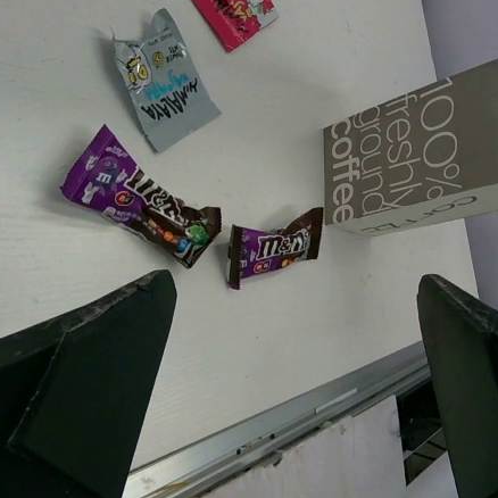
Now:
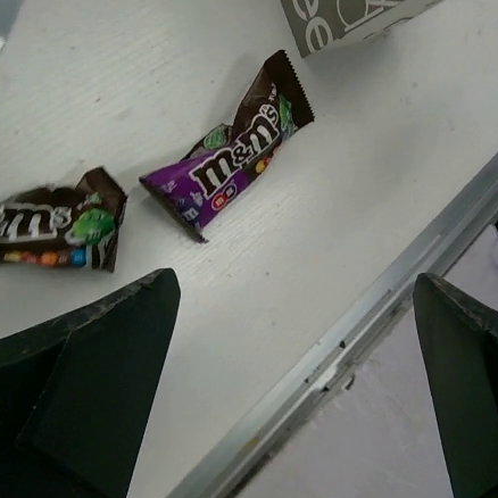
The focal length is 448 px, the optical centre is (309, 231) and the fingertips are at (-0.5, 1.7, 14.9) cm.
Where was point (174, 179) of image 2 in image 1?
[250, 235]
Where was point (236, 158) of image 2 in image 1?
[282, 246]
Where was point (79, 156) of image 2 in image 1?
[196, 200]
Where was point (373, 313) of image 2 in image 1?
[299, 422]
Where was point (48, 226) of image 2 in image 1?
[178, 219]
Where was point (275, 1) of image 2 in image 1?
[321, 190]
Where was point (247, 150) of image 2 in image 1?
[288, 245]
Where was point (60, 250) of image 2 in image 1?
[177, 235]
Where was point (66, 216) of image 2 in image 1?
[185, 221]
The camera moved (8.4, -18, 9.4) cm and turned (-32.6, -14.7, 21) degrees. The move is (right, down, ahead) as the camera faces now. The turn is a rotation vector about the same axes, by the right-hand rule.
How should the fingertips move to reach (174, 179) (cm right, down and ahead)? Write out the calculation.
Same point in image 1: (250, 235)
Lens distortion: small
With the camera's turn undone = (250, 235) rotated by (32.6, 14.7, -21) degrees = (319, -41)
Parallax in y = -41 - 179 = -220 px
Pixels from centre = -41 - 231 = -272 px
Depth = (focal length · move down - pixels from centre · move ahead) / parallax = (448 · (-18) - (-272) · 9.4) / (-220) = (-8064 - (-2556.8)) / (-220) = -5507.2 / (-220) = 25.0 cm
Right of the camera = (x - centre x) · depth / focal length = (174 - 309) · 25.0 / 448 = -7.5 cm
Down from the camera = (y - centre y) · depth / focal length = (179 - 231) · 25.0 / 448 = -2.9 cm
From the fingertips = (right, down, depth) - fingertips = (-7.5, -2.9, 25.0) - (-0.5, 1.7, 14.9) = (-7.0, -4.6, 10.1) cm
Would the fingertips close on that exact spot? no
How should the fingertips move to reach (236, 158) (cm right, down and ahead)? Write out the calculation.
Same point in image 1: (282, 246)
Lens distortion: small
With the camera's turn undone = (282, 246) rotated by (32.6, 14.7, -21) degrees = (359, -45)
Parallax in y = -45 - 158 = -203 px
Pixels from centre = -45 - 231 = -276 px
Depth = (focal length · move down - pixels from centre · move ahead) / parallax = (448 · (-18) - (-276) · 9.4) / (-203) = (-8064 - (-2594.4)) / (-203) = -5469.6 / (-203) = 26.9 cm
Right of the camera = (x - centre x) · depth / focal length = (236 - 309) · 26.9 / 448 = -4.4 cm
Down from the camera = (y - centre y) · depth / focal length = (158 - 231) · 26.9 / 448 = -4.4 cm
From the fingertips = (right, down, depth) - fingertips = (-4.4, -4.4, 26.9) - (-0.5, 1.7, 14.9) = (-3.9, -6.1, 12.0) cm
Would the fingertips close on that exact spot? no
